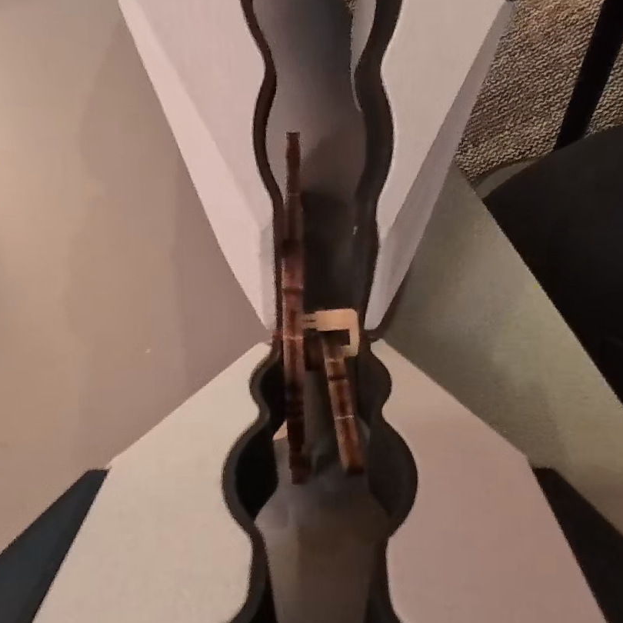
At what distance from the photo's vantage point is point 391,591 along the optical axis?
70 millimetres

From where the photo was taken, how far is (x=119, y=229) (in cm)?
20.0

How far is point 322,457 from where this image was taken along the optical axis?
15.4cm

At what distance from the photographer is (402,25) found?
0.384ft

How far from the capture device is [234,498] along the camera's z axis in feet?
0.283

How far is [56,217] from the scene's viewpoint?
0.205 meters

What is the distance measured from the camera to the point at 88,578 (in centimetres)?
7.2

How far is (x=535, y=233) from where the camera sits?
303mm

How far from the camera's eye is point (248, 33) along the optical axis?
0.383 ft

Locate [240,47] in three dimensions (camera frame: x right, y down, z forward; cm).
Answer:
(-1.2, -4.4, 11.7)
